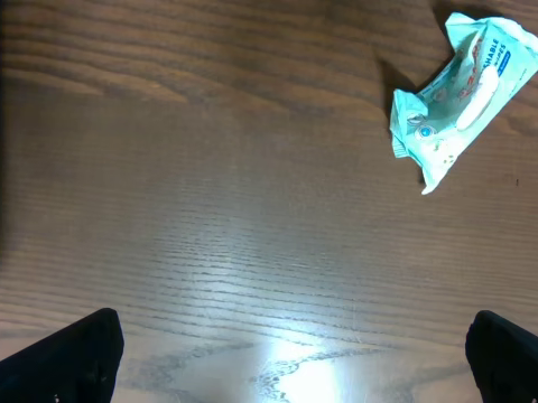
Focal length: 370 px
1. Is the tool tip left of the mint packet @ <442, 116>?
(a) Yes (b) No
(a) Yes
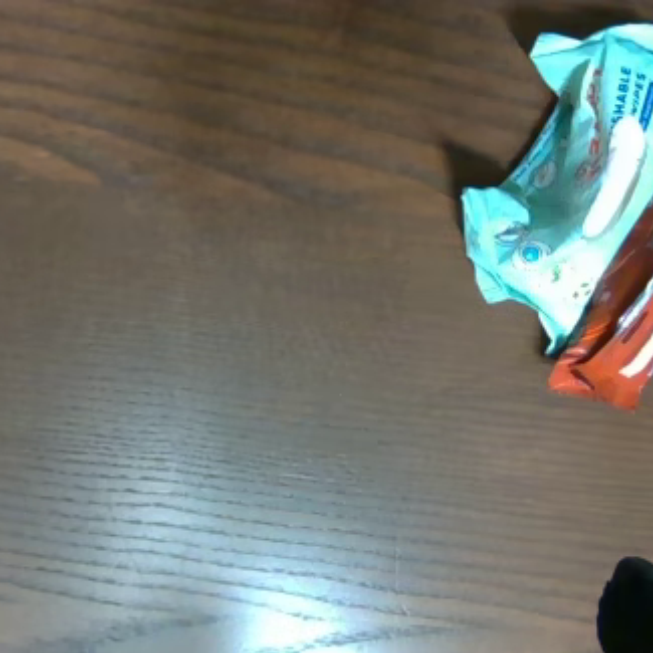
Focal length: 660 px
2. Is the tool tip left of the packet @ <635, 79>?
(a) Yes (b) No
(a) Yes
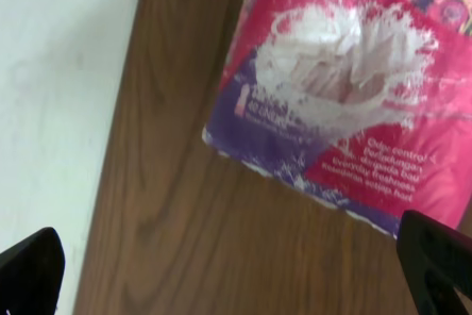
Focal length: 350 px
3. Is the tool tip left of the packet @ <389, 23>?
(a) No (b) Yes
(b) Yes
